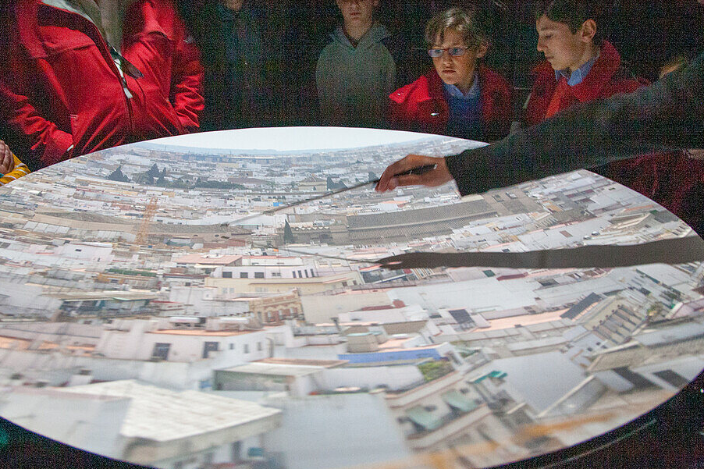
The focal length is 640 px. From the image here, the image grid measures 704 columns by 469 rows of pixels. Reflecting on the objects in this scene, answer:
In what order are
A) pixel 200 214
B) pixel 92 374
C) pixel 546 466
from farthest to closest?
1. pixel 200 214
2. pixel 92 374
3. pixel 546 466

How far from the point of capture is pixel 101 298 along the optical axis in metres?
1.22

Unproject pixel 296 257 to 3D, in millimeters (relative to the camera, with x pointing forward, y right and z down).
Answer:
(1518, -131, 56)

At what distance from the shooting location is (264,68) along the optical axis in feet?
10.5

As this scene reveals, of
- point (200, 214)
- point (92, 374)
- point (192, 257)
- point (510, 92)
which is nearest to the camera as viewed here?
point (92, 374)

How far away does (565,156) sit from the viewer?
1.45 metres

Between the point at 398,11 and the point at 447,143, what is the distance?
3.95 feet

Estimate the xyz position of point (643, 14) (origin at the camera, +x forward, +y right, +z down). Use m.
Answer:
(2.69, 1.18, -0.89)

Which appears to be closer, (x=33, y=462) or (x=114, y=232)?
(x=33, y=462)

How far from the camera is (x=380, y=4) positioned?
321 cm

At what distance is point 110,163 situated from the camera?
2.08m

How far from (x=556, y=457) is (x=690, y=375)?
275 mm

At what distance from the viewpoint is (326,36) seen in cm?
326

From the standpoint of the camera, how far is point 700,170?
2267mm

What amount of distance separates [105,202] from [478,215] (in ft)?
3.39

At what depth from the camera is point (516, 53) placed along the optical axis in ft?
9.36

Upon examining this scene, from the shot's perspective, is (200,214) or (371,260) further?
(200,214)

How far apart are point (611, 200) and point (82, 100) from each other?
2.14m

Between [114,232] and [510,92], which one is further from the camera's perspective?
[510,92]

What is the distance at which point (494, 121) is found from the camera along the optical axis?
290 centimetres

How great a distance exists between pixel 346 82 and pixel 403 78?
0.30m

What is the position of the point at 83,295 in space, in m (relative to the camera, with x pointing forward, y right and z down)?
(1.23, -0.52, 0.12)

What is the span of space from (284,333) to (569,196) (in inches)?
40.3
